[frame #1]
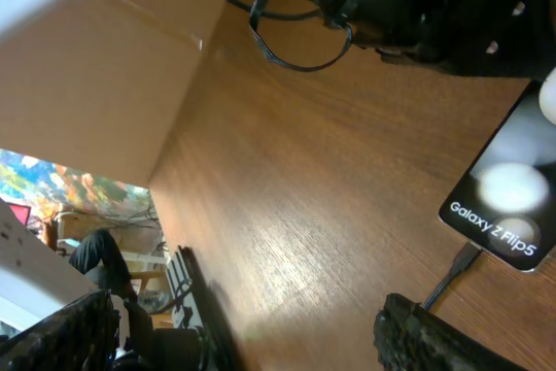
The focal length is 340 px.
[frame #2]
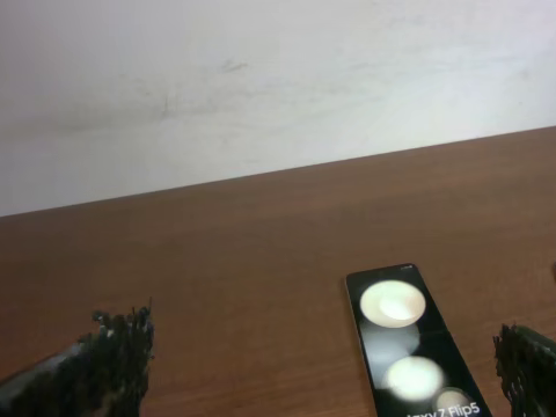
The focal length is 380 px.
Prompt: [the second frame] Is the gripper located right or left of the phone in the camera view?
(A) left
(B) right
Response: (A) left

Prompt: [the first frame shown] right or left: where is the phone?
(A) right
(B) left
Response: (A) right

